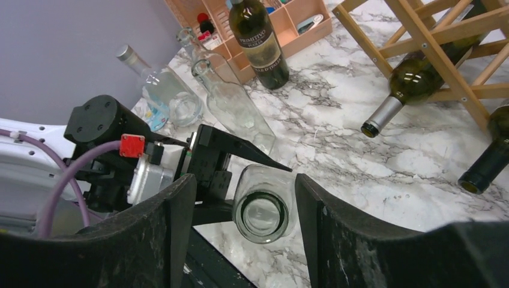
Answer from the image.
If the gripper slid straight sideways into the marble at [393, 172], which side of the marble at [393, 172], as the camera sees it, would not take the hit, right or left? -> right
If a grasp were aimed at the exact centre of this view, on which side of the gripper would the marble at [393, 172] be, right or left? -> right
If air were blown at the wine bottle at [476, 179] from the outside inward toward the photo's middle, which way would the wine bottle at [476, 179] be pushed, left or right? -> left
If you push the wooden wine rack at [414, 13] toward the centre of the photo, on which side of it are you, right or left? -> right
